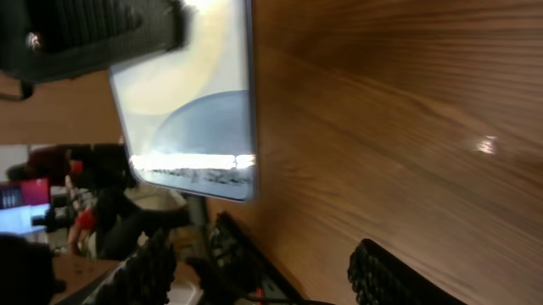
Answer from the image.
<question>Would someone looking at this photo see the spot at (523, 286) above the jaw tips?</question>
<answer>No.</answer>
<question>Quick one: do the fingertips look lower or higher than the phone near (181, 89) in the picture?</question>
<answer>Lower.</answer>
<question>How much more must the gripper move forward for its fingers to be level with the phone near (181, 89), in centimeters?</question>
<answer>About 4.6 cm.</answer>
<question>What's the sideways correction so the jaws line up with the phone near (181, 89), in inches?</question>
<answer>1.5 in to the left.</answer>
